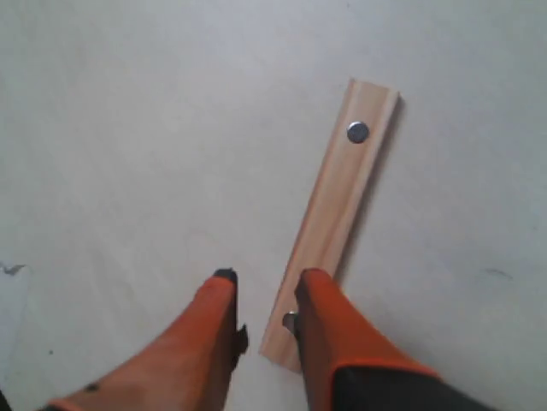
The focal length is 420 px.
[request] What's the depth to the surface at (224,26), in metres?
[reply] Somewhere near 0.168 m.
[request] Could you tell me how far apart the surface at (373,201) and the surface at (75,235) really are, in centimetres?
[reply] roughly 13.9 cm
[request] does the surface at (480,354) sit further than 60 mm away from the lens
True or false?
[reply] true
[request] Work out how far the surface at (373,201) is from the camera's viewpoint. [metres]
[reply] 0.155 m, roughly.
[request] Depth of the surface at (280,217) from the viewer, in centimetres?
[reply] Roughly 16.7 cm from the viewpoint.
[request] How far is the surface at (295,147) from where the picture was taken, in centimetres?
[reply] About 16.2 cm from the camera.
